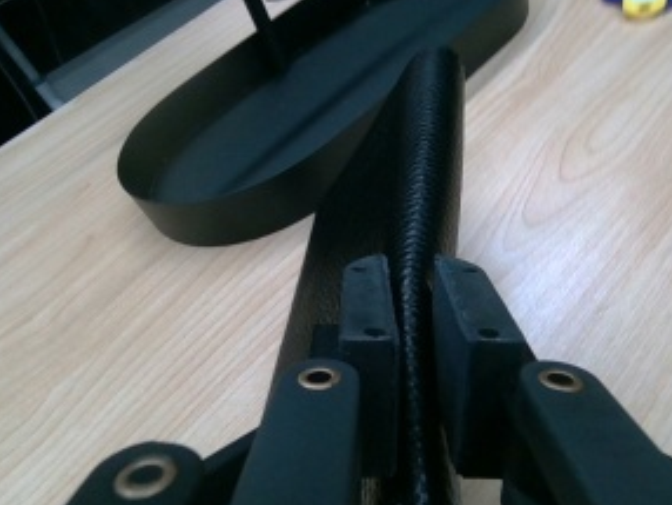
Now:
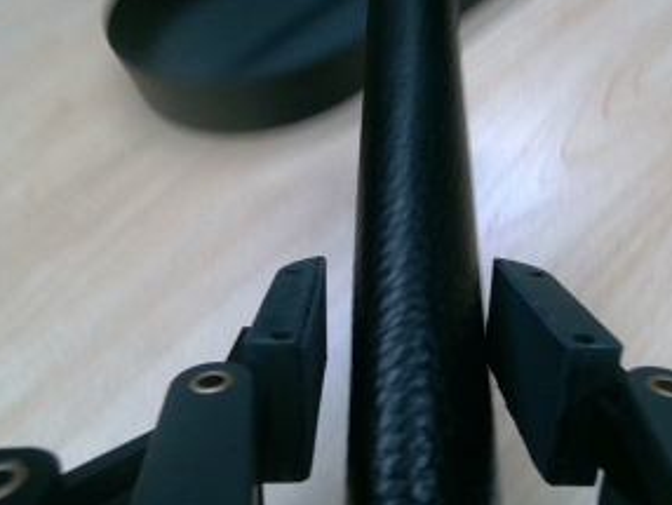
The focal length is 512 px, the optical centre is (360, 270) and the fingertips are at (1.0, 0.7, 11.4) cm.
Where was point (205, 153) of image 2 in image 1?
[205, 265]
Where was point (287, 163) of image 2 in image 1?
[277, 263]
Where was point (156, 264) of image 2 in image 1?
[159, 368]
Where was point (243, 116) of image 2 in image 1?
[239, 227]
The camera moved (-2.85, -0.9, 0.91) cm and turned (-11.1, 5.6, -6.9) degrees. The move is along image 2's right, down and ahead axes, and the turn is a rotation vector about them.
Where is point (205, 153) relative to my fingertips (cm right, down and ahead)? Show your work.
In image 1: (205, 265)
Lens distortion: small
Corrected for the turn = (205, 265) rotated by (11.1, -5.6, 6.9) degrees = (152, 139)
Disparity in x = 152 - 205 = -53 px
Pixels from centre = 152 - 360 = -208 px
Depth = (focal length × move right - pixels from centre × move ahead) / disparity = (512 × (-2.85) - (-208) × 0.91) / (-53) = (-1459.2 - (-189.28)) / (-53) = -1269.92 / (-53) = 24.0 cm
Right of the camera = (x - centre x) × depth / focal length = (205 - 360) × 24.0 / 512 = -7.3 cm
Down from the camera = (y - centre y) × depth / focal length = (153 - 270) × 24.0 / 512 = -5.5 cm
Offset = (right, down, depth) - fingertips = (-7.3, -5.5, 24.0) - (1.0, 0.7, 11.4) = (-8.3, -6.2, 12.6) cm
Between the fingers? no
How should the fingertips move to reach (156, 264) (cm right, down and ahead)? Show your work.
In image 1: (159, 368)
Lens distortion: small
Corrected for the turn = (159, 368) rotated by (11.1, -5.6, 6.9) degrees = (97, 241)
Disparity in x = 97 - 156 = -59 px
Pixels from centre = 97 - 360 = -263 px
Depth = (focal length × move right - pixels from centre × move ahead) / disparity = (512 × (-2.85) - (-263) × 0.91) / (-59) = (-1459.2 - (-239.33)) / (-59) = -1219.87 / (-59) = 20.7 cm
Right of the camera = (x - centre x) × depth / focal length = (156 - 360) × 20.7 / 512 = -8.2 cm
Down from the camera = (y - centre y) × depth / focal length = (264 - 270) × 20.7 / 512 = -0.2 cm
Offset = (right, down, depth) - fingertips = (-8.2, -0.2, 20.7) - (1.0, 0.7, 11.4) = (-9.2, -0.9, 9.3) cm
Between the fingers? no
